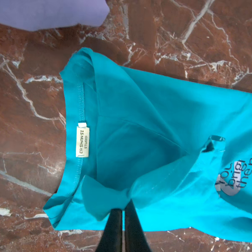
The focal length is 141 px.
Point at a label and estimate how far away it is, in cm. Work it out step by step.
Location: (82, 142)
Edges: (82, 157), (83, 122)
Span in the image = sqrt((83 - 82)**2 + (157 - 122)**2) = 35 px
Real span ~ 4.4 cm
Depth = focal length * real span / span in the image = 141 * 4.4 / 35 = 17.7 cm
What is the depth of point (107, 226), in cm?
6.9
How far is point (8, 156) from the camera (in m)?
0.179
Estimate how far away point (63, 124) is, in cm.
17.7
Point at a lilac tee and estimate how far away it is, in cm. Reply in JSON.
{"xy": [20, 13], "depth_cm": 10.2}
